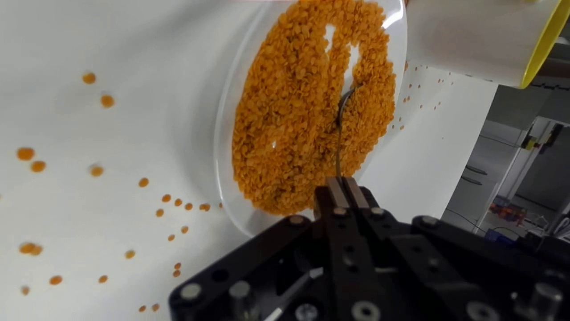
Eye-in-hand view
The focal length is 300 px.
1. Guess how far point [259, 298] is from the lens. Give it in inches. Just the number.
3.9
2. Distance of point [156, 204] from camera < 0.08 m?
no
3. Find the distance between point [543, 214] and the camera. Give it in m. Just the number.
2.323
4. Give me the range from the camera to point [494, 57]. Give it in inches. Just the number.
8.5
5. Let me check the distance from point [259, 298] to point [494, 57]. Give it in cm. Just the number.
23.0
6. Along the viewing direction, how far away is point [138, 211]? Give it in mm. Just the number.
147
